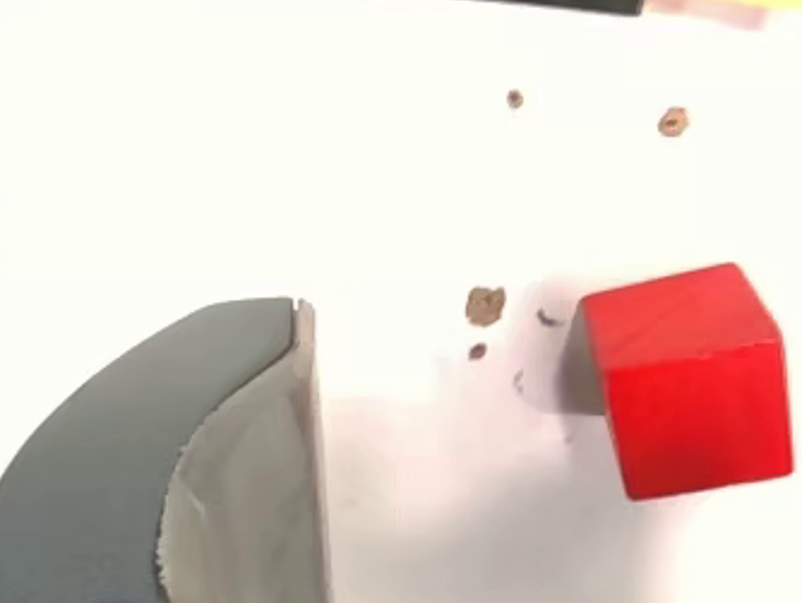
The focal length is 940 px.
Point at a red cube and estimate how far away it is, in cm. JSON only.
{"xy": [683, 347], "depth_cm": 21.3}
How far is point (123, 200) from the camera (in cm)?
25.4
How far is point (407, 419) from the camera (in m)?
0.279
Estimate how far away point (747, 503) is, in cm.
27.8
